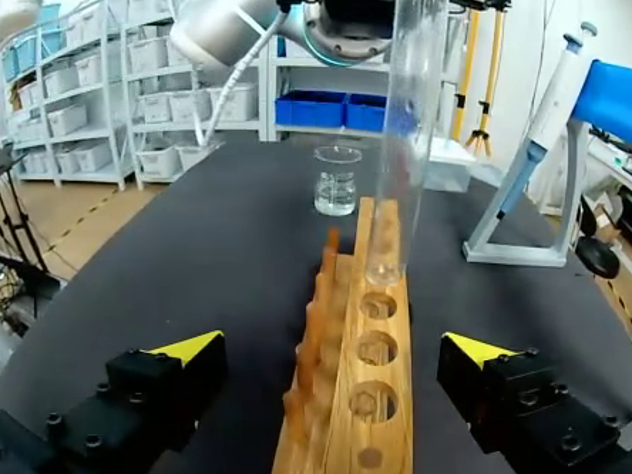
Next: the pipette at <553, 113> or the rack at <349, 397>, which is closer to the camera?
rack
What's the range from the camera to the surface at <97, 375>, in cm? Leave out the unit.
19.0
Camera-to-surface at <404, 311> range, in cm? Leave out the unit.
16.1
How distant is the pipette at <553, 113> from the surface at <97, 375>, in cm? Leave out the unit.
46.7
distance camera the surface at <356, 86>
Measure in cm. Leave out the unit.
206.8
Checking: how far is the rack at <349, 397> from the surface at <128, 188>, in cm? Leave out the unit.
275.6
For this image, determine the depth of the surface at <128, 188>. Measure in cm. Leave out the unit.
225.7
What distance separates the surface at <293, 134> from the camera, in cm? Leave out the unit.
209.4
